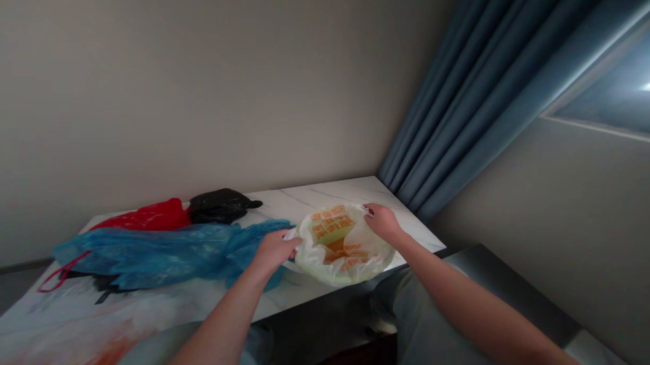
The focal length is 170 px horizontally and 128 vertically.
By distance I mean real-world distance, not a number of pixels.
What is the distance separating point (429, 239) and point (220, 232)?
77.5cm

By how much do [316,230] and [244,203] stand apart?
31.5cm

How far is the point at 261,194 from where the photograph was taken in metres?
0.862

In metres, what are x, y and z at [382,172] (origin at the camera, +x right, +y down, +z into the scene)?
(0.340, -0.077, 0.929)

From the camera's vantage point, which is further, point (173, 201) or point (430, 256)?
point (173, 201)

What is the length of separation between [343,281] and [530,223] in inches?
25.63

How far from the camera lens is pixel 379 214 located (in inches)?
15.73

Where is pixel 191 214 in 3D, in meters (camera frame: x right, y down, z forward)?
(-0.441, 0.142, 0.623)

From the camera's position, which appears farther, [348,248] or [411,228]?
[411,228]

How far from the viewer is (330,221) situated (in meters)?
0.544

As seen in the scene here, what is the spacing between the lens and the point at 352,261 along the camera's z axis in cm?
37.1

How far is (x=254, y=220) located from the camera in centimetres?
69.5

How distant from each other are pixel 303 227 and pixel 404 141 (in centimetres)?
61.4

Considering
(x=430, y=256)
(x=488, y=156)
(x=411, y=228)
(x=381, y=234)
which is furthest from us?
(x=411, y=228)

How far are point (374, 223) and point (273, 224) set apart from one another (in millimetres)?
404

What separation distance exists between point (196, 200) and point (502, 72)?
100.2cm

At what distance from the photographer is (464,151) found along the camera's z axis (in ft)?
1.569

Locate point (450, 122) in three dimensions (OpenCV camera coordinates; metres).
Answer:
(0.399, -0.253, 0.486)

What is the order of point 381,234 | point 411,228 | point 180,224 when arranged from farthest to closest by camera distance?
point 411,228, point 180,224, point 381,234

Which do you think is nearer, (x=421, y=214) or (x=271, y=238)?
(x=271, y=238)

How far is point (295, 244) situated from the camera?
1.252ft

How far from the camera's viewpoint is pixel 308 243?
40.3cm

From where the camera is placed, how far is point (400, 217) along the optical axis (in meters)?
0.729
